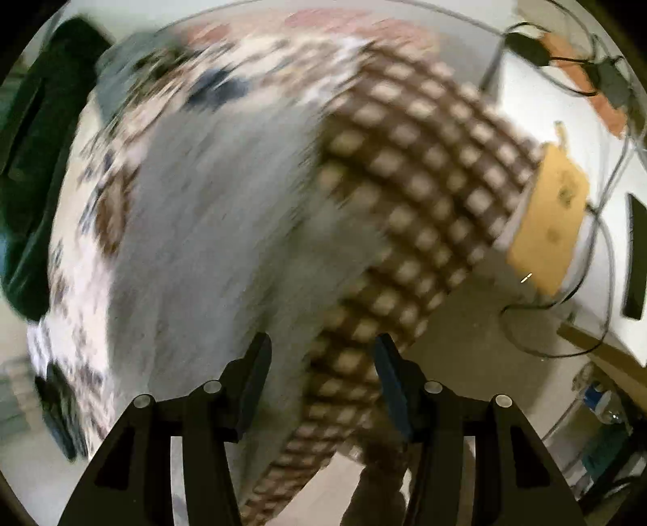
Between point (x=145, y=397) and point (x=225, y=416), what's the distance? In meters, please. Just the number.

0.032

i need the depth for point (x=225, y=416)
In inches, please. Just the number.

2.5

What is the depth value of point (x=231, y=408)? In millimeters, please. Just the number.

66

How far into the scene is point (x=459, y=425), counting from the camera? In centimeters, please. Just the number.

5.2

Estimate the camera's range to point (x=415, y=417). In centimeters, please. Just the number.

6.2

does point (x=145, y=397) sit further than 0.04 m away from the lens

yes

